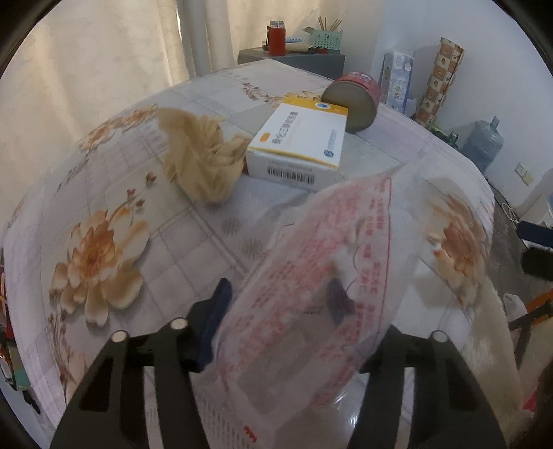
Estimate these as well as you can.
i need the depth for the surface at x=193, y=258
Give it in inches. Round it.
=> ~6 inches.
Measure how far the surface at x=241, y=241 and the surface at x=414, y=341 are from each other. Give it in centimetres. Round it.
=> ~12 centimetres.
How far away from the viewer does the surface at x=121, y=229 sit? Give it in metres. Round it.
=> ~0.15 metres.
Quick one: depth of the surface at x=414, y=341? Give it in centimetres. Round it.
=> ~6 centimetres.
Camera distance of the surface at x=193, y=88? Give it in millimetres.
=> ~307 millimetres.
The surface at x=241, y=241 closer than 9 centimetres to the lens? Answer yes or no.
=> No.
